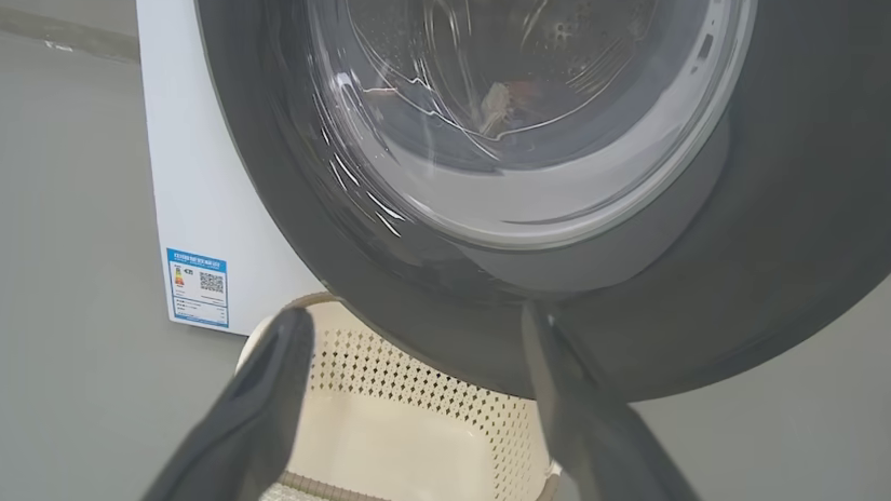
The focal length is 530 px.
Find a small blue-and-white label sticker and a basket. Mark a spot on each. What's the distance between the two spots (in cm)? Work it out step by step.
Small blue-and-white label sticker: pixel (196, 270), depth ≈ 55.3 cm
Basket: pixel (420, 473), depth ≈ 54.4 cm
Difference in the image plane ≈ 31.4 cm
Depth difference = 55.3 - 54.4 = 0.9 cm
Distance = √(difference in the image plane² + depth difference²) = √(31.4² + 0.9²) = 31.4 cm
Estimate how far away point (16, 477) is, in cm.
44.9
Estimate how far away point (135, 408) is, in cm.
52.7
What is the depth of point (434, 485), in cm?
53.4
